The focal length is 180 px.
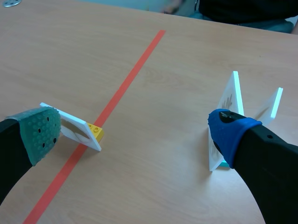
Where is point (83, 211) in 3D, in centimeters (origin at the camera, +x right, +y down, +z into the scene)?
(-11.3, 16.5, 29.6)

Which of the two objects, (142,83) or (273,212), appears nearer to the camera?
(273,212)

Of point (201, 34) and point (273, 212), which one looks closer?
point (273, 212)

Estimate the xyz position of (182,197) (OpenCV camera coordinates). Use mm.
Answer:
(50, 142, 299)

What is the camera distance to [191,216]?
0.283m

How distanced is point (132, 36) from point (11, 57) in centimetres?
37.2

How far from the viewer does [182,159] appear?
0.335 m

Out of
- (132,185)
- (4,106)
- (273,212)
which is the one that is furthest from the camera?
(4,106)

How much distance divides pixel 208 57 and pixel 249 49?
118 mm

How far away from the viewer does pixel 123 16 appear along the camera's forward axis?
0.625m

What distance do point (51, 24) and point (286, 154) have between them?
2.507 feet

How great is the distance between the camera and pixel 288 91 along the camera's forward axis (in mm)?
403

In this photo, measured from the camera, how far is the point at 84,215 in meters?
0.292

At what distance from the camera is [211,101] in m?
0.402

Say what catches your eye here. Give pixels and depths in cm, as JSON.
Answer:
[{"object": "fan-leaf card", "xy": [69, 128], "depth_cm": 31.4}]

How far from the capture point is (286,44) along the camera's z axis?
0.492 m

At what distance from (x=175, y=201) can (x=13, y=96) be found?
0.455m

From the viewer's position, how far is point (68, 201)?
0.306 metres
